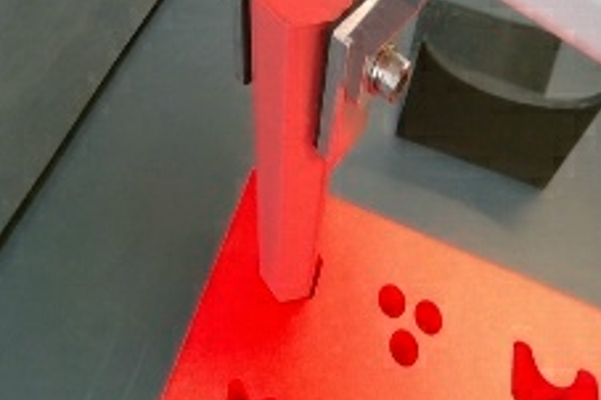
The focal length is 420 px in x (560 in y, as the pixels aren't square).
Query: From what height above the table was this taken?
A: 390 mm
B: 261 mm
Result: B
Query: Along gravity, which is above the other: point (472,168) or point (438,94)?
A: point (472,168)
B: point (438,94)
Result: B
